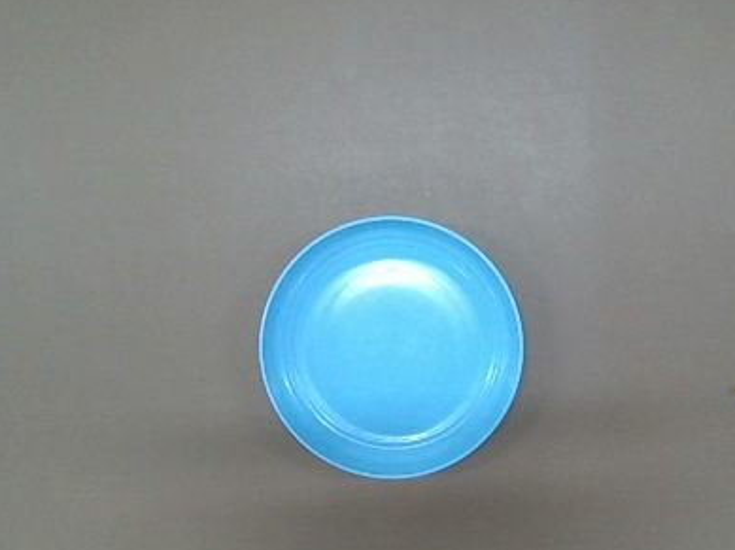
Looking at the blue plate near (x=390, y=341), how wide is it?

19.8 cm

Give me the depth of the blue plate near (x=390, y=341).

56.7 cm

